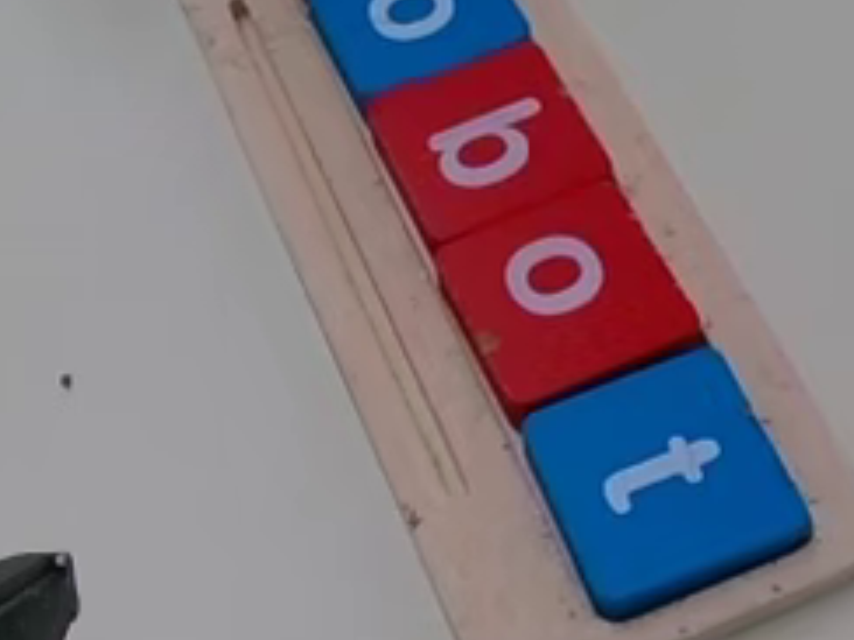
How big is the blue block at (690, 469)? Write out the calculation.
True size ≈ 2.9 cm
Opposite edges: (560, 524), (767, 438)
Apparent size = √((767 - 560)² + (524 - 438)²) = 224 px
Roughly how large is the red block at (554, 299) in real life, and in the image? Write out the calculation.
True size ≈ 2.9 cm
Opposite edges: (469, 337), (655, 256)
Apparent size = √((655 - 469)² + (337 - 256)²) = 203 px
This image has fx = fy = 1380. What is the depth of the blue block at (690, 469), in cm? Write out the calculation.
Distance from the camera = focal length × true size / apparent size = 1380 × 2.9 / 224 = 17.9 cm
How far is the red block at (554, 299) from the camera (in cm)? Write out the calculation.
Distance from the camera = focal length × true size / apparent size = 1380 × 2.9 / 203 = 19.7 cm
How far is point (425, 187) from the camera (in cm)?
20.5
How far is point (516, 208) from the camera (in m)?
0.202
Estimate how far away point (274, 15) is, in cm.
23.3
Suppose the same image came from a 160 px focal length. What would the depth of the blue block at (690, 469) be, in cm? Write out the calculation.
Distance from the camera = focal length × true size / apparent size = 160 × 2.9 / 224 = 2.1 cm
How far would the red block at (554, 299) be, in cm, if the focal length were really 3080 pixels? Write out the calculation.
Distance from the camera = focal length × true size / apparent size = 3080 × 2.9 / 203 = 44.0 cm
